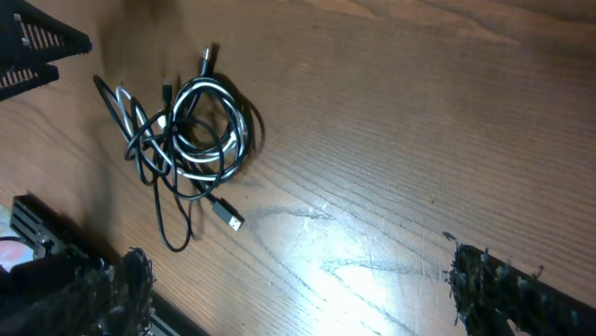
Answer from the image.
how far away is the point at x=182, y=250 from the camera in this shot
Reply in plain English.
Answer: The point at x=182, y=250 has a depth from the camera of 37.0 centimetres.
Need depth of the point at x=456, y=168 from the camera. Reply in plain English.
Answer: The scene depth at the point at x=456, y=168 is 23.6 centimetres.
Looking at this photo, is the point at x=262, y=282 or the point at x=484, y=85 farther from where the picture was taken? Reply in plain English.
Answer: Of the point at x=262, y=282 and the point at x=484, y=85, the more distant from the viewpoint is the point at x=262, y=282.
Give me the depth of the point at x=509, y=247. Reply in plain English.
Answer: In camera coordinates, the point at x=509, y=247 has a depth of 22.3 centimetres.
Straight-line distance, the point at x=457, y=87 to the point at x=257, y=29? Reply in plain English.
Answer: A straight line from the point at x=457, y=87 to the point at x=257, y=29 would be 19.8 centimetres long.
